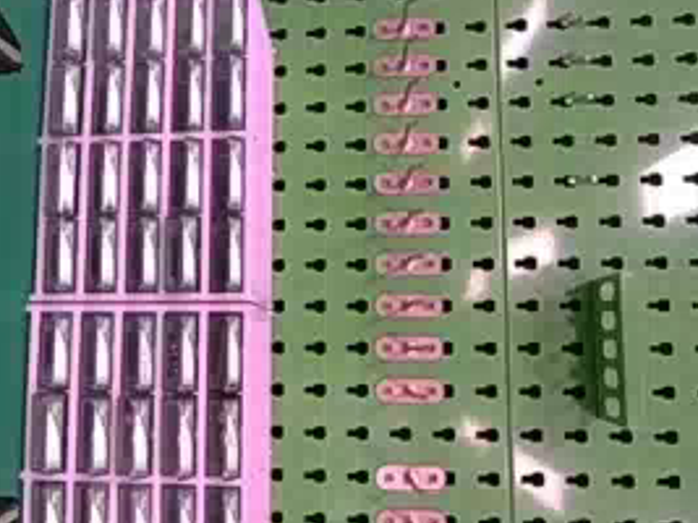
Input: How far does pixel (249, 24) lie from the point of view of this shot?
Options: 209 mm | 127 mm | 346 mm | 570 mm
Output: 570 mm
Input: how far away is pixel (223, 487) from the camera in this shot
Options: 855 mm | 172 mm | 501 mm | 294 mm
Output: 501 mm
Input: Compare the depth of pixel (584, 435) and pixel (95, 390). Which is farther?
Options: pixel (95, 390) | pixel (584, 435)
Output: pixel (584, 435)
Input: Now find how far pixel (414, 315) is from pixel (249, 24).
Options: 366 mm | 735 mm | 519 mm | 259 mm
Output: 366 mm
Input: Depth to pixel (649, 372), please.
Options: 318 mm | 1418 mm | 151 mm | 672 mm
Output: 672 mm
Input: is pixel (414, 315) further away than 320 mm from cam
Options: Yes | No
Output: Yes
